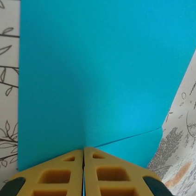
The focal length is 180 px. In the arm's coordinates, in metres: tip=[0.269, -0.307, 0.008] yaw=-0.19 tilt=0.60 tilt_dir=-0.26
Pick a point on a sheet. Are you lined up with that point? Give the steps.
Sheet: pixel (109, 61)
Spot straight below the gripper: (81, 155)
Error right in the image ~ 0.013 m
Error up in the image ~ 0.048 m
Image right, in the arm's axes = (cos(yaw), sin(yaw)) = (cos(-0.19), sin(-0.19)) = (0.982, -0.189)
Image up, in the arm's axes = (-sin(yaw), cos(yaw)) = (0.189, 0.982)
Move = error right * image right + error up * image up = 0.013 * (0.982, -0.189) + 0.048 * (0.189, 0.982) = (0.022, 0.045) m
Goal = tip + move = (0.269, -0.307) + (0.022, 0.045) = (0.291, -0.262) m
Distance to move = sqrt(0.022**2 + 0.045**2) = 0.050 m
Lined up (within 0.02 m)? 0.050 >= 0.02, so no
